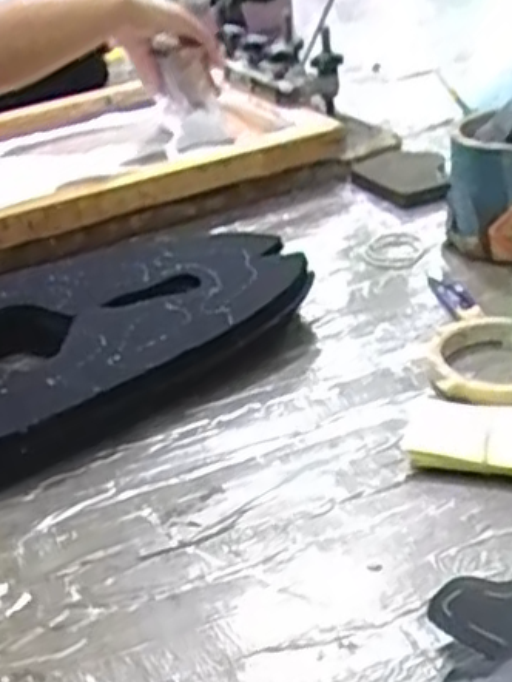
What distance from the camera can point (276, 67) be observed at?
3.299 ft

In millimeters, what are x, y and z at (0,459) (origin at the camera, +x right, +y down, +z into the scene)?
(-164, 76, 569)

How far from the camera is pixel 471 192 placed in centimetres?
74.0

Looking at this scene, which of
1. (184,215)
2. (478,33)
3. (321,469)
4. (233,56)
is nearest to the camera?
(321,469)

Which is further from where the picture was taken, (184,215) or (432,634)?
(184,215)

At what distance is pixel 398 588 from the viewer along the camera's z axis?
47.5 centimetres

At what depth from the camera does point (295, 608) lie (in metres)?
0.47

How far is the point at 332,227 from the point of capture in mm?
869

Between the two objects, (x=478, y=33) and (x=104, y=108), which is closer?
(x=104, y=108)

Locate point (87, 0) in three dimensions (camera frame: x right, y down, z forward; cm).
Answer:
(-15.2, -30.5, 79.8)

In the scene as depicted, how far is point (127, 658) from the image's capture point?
1.478 ft

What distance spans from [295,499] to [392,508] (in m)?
0.06

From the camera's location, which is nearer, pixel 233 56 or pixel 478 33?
pixel 233 56

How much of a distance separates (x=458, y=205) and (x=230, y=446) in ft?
1.03

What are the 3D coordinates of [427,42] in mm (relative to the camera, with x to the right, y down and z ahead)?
(314, -548, 1677)

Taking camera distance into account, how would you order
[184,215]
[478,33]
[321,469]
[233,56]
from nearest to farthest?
[321,469] → [184,215] → [233,56] → [478,33]

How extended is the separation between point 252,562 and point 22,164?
0.71 metres

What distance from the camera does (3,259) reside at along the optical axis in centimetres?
85.1

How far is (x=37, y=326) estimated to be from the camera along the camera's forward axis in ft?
2.22

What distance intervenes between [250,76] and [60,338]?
1.709ft

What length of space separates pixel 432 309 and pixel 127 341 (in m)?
0.24

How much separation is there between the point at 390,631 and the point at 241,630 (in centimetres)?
7.5

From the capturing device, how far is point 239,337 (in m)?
0.65
